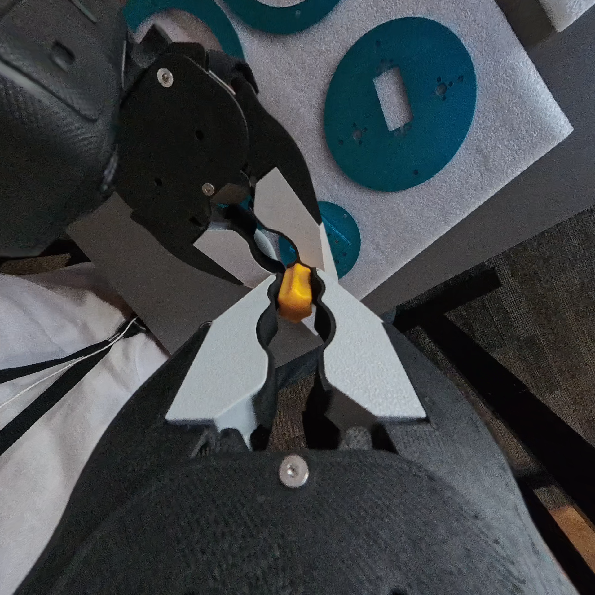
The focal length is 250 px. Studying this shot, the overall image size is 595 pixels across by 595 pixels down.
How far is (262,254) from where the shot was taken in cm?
16.7

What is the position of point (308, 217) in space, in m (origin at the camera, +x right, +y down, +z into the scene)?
(0.006, -0.046, 0.142)

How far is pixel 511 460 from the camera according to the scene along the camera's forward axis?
1.150 m

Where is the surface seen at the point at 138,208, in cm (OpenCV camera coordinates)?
(-8.3, -4.6, 13.0)

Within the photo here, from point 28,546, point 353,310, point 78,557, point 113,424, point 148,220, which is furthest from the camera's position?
point 28,546

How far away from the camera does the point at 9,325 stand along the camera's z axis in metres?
0.216

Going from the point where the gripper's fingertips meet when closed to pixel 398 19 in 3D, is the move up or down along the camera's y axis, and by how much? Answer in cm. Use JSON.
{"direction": "up", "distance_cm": 19.7}

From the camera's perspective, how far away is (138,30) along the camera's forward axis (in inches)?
8.16

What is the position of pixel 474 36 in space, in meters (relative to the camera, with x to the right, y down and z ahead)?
(0.133, -0.197, 0.188)

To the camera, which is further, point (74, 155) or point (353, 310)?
point (353, 310)

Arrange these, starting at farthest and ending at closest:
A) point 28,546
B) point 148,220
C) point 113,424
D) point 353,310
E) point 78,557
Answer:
1. point 28,546
2. point 148,220
3. point 353,310
4. point 113,424
5. point 78,557

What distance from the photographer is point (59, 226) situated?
0.069 m

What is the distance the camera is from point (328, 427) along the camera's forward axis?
93.9cm

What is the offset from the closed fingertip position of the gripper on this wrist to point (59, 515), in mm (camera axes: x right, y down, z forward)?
(-175, 175, 32)

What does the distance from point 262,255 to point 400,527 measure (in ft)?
0.485

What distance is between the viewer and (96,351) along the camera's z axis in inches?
9.82

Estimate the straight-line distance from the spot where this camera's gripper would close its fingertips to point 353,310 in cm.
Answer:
5.9

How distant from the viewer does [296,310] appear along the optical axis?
0.112m

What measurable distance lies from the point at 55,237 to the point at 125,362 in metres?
0.247

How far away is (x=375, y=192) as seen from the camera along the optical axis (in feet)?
0.751

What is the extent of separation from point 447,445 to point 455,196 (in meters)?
0.232

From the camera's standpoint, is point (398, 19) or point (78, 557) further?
point (398, 19)

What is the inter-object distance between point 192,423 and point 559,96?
1.078 feet

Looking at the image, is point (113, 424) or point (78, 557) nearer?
point (78, 557)

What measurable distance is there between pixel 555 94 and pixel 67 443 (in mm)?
486

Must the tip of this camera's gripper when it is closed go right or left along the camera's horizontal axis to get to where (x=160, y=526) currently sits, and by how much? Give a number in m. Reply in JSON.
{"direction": "left", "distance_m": 0.022}

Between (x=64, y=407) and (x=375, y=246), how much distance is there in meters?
0.318
